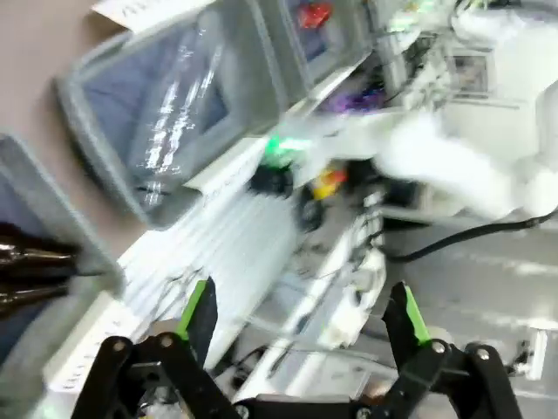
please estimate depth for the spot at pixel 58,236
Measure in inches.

The depth is 12.3 inches.

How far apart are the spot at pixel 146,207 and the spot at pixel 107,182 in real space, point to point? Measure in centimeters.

About 8.8 centimeters.

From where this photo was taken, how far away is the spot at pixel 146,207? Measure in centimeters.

About 40.8 centimeters from the camera.

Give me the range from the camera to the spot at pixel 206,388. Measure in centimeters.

Depth: 7.8 centimeters.

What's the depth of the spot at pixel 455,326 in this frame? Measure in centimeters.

I'd say 230.9 centimeters.

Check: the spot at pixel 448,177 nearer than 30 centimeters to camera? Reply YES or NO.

NO

